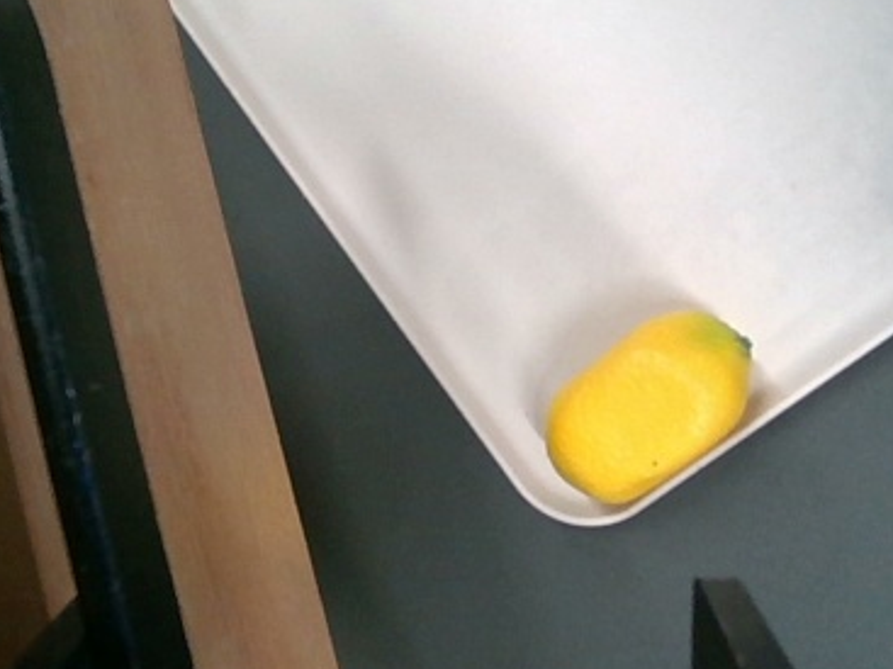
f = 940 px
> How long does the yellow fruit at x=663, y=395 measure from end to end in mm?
79 millimetres.
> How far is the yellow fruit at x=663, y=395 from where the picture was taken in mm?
322 millimetres.
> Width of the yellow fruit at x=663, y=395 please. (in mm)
48 millimetres.
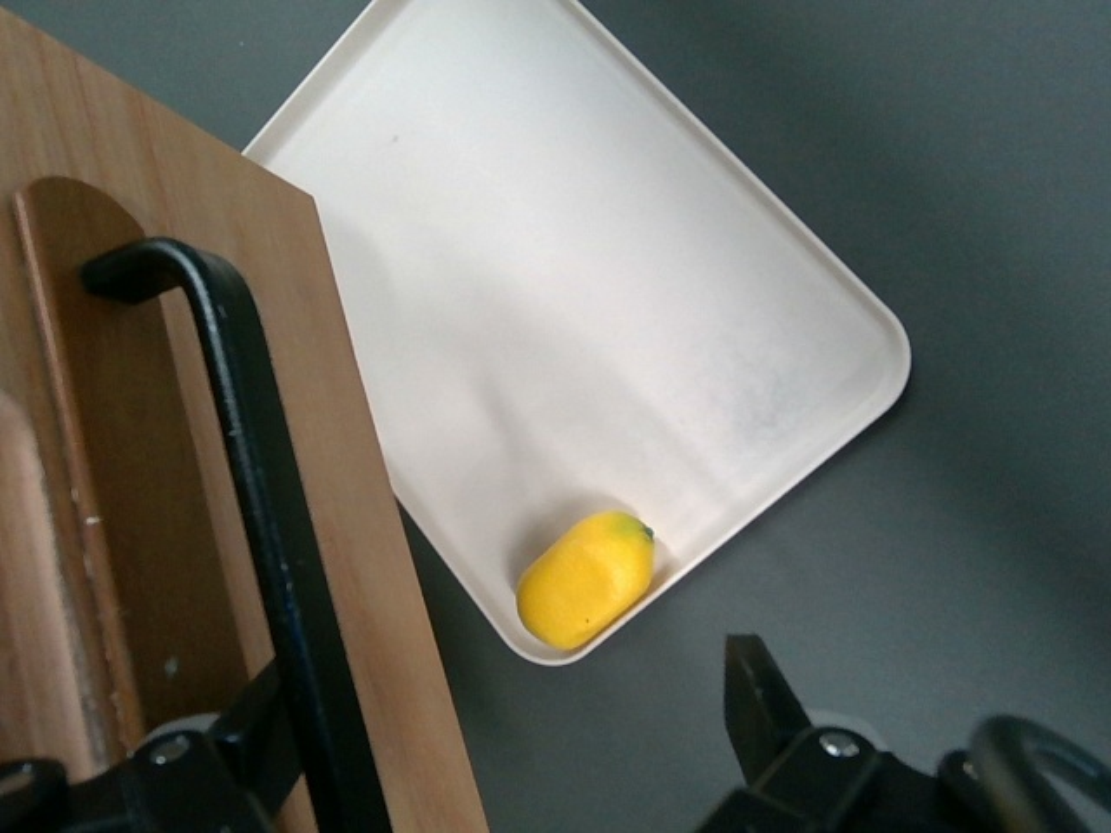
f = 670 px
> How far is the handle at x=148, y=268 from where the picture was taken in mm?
135 millimetres.
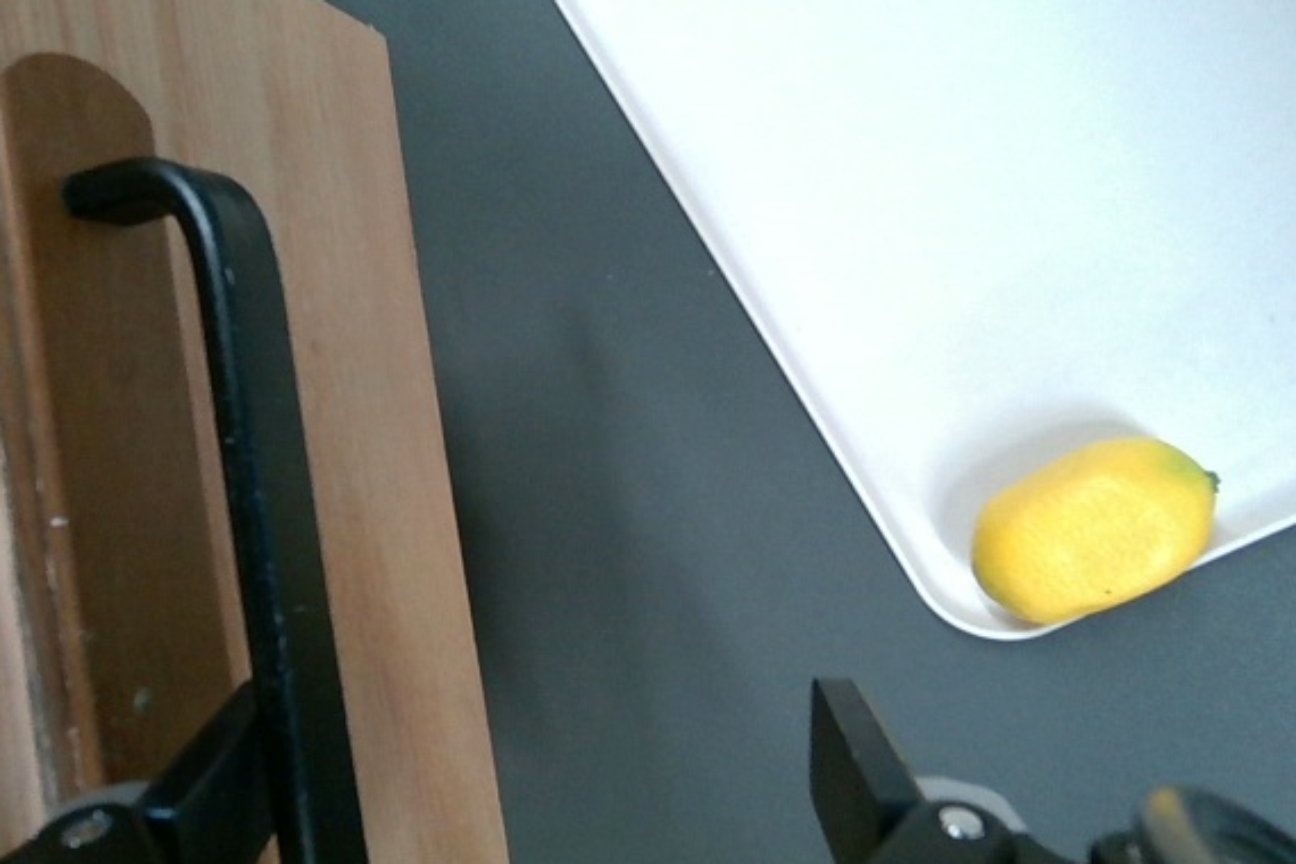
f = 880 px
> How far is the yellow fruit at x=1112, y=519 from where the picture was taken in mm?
290 millimetres.
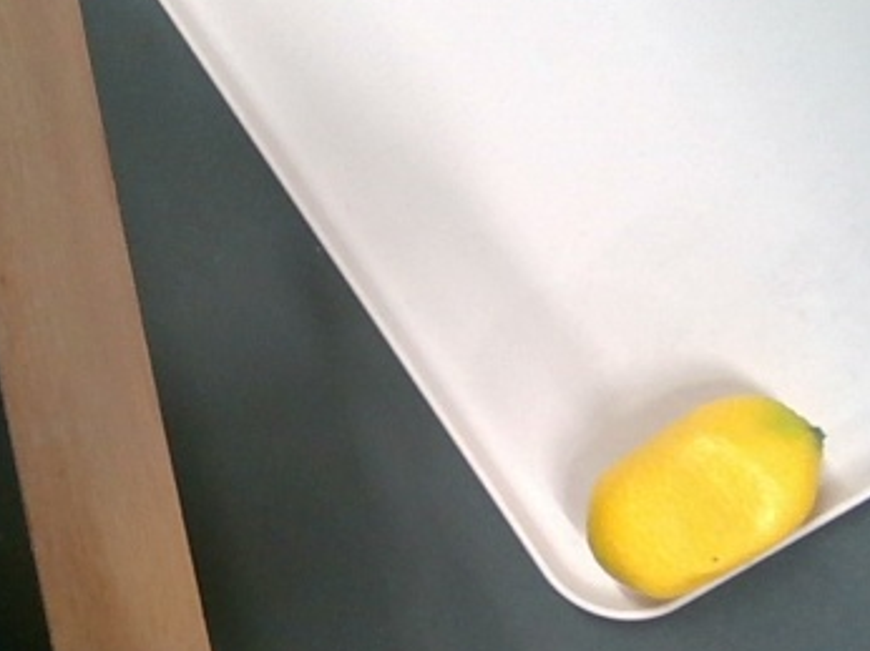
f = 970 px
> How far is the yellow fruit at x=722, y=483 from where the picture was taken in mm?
306 millimetres.
